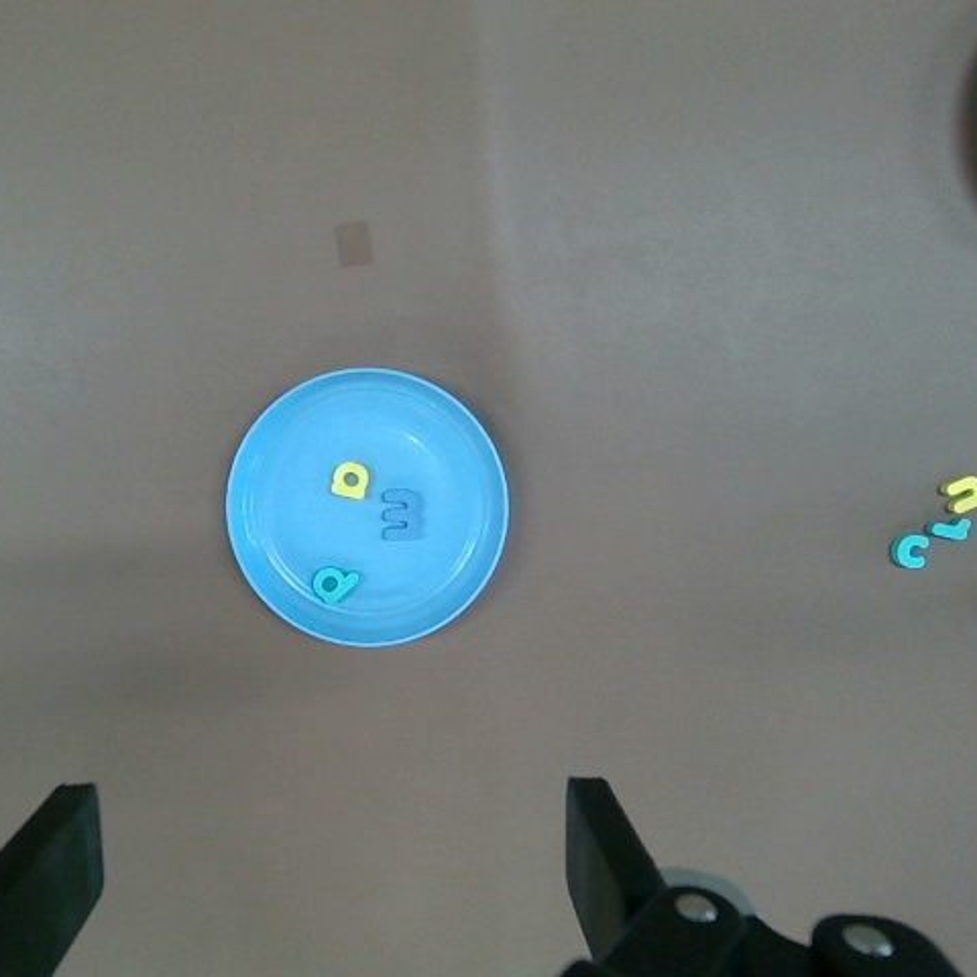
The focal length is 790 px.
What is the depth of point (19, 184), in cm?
55.2
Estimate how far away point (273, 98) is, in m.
0.540
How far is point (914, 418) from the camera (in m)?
0.560
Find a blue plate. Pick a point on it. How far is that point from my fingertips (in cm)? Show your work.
Where the fingertips would meet: pixel (337, 795), depth ≈ 16.4 cm
Blue plate: pixel (452, 452), depth ≈ 56.7 cm
Forward = object depth − fingertip depth = 56.7 − 16.4 = 40.3 cm
Right of the fingertips ≈ 5.7 cm
Down from the fingertips ≈ -9.4 cm
Total distance = √(forward² + right² + down²) = √(40.3² + 5.7² + (-9.4)²) = 41.8 cm
